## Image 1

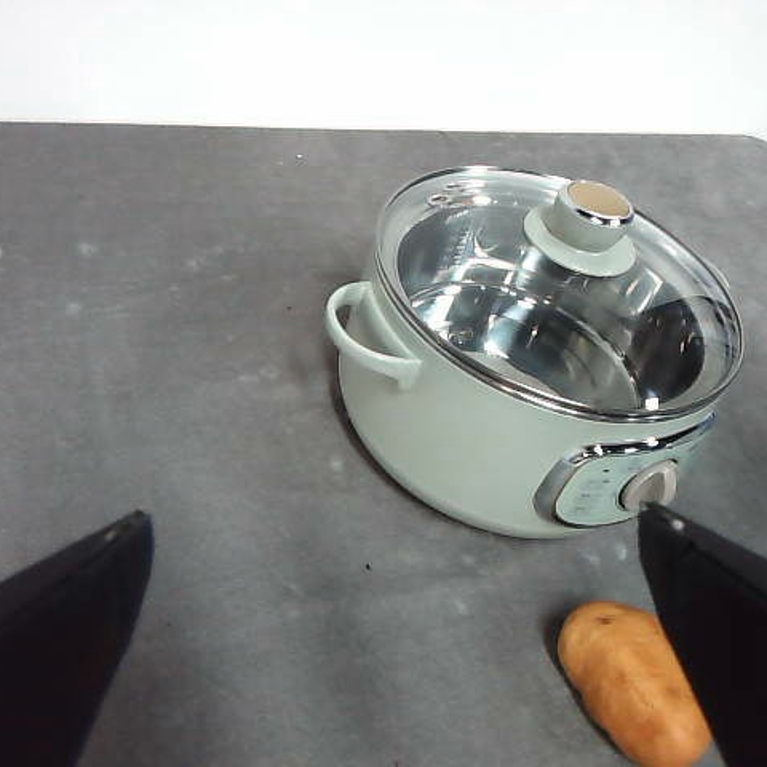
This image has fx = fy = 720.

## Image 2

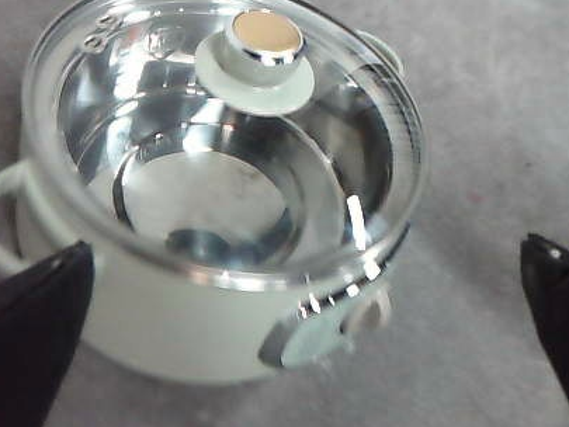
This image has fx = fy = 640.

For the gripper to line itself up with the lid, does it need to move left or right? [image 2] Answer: Left.
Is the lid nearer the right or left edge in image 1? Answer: Right.
